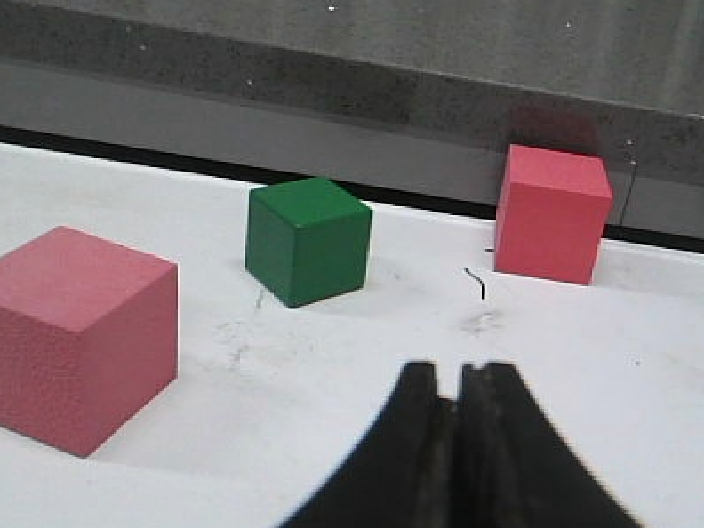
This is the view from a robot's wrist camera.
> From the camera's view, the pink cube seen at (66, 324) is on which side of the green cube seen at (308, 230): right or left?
left
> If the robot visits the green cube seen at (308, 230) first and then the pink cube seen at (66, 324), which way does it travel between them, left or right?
left
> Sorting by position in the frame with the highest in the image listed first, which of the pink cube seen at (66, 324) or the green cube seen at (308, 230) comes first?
the green cube
